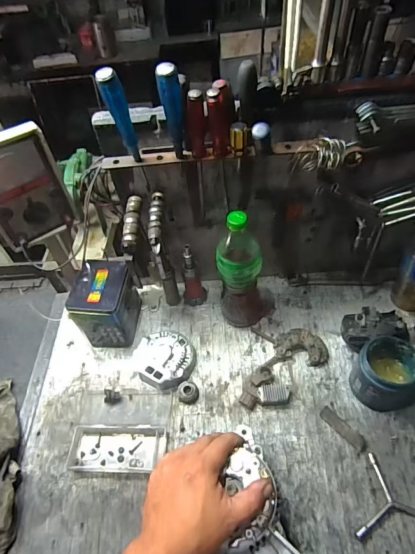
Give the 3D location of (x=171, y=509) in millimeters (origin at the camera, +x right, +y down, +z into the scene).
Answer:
(-39, 254, 402)

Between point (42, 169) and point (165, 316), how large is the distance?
374 millimetres

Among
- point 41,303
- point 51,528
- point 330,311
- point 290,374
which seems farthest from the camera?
point 41,303

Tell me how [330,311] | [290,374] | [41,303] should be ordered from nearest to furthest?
[290,374], [330,311], [41,303]

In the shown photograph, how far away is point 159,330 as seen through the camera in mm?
777

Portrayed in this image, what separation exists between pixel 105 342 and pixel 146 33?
2.469m

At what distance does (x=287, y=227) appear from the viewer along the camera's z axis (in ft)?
2.286

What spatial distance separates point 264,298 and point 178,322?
0.633 feet

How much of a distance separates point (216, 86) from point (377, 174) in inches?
12.48

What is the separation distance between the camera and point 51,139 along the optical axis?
249.2 cm

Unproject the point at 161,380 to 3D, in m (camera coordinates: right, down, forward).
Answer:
(-0.083, 0.186, 0.664)

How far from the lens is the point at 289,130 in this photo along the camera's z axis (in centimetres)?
55.1

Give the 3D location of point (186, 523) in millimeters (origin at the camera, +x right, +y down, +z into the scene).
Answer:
(-22, 260, 388)

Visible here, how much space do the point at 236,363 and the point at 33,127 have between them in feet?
1.705

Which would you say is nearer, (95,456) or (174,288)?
(95,456)

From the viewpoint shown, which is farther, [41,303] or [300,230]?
[41,303]

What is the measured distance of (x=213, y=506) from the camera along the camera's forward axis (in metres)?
0.398

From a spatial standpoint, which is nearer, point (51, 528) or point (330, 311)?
point (51, 528)

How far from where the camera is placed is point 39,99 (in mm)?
2366

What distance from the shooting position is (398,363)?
2.080 feet

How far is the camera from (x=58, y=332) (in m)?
0.801

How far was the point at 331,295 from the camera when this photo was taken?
0.794 m

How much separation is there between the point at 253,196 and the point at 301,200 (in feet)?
0.280
